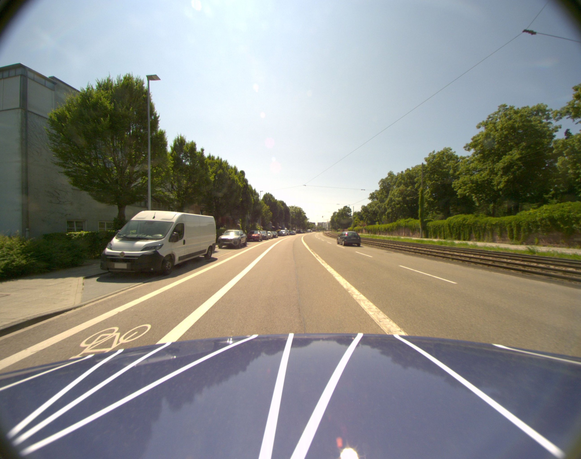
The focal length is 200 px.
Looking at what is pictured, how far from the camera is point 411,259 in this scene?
1029 centimetres

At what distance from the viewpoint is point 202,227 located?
10487mm

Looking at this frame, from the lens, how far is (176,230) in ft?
26.7

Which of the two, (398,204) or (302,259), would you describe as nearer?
(302,259)

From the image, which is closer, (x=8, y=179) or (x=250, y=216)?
(x=8, y=179)

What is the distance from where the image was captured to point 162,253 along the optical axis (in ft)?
23.7

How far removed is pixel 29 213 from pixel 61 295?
11.8 m

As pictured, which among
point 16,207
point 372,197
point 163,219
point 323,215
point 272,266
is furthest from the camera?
point 372,197

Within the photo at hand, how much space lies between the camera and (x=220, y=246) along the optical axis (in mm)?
17379

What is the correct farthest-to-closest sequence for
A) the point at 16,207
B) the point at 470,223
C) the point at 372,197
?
1. the point at 372,197
2. the point at 470,223
3. the point at 16,207

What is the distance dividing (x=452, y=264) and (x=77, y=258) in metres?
15.8

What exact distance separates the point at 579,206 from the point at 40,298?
1087 inches

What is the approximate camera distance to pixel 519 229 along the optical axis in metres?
18.1

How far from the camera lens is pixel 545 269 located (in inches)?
322

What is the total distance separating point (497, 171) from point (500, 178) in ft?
3.04

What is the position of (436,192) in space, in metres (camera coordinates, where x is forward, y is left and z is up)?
(37.61, -26.80, 7.17)

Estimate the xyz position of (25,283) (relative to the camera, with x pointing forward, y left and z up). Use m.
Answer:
(6.28, 8.19, -1.58)

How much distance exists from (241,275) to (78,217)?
49.1ft

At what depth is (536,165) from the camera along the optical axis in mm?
22149

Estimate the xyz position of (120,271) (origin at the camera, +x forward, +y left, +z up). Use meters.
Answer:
(6.59, 5.51, -1.30)

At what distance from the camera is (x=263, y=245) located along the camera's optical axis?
2255 cm

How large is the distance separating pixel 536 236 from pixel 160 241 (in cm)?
2655
